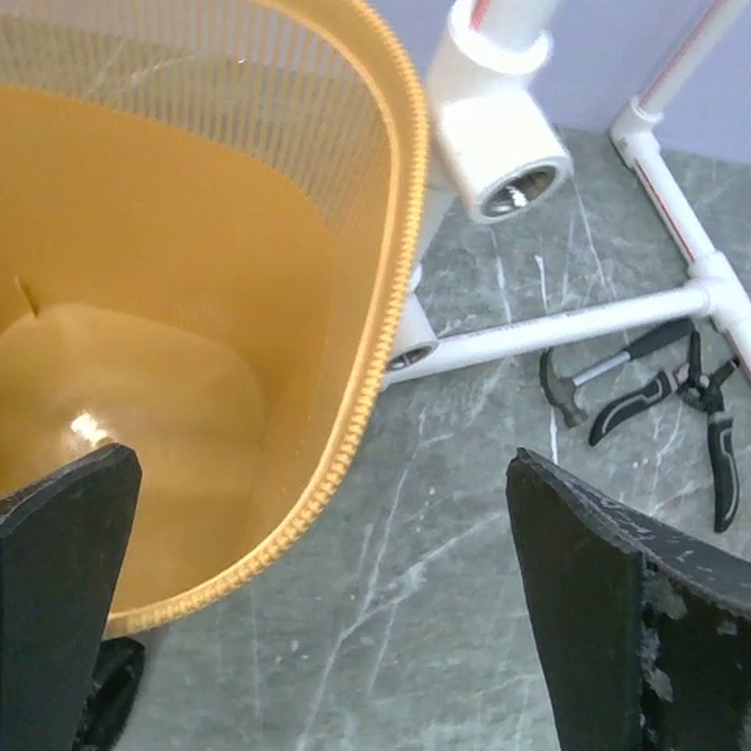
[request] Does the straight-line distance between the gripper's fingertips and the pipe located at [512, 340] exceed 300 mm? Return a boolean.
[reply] true
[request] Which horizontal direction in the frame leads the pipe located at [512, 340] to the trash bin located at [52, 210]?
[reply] left
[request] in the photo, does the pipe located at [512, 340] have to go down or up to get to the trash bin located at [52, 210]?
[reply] up
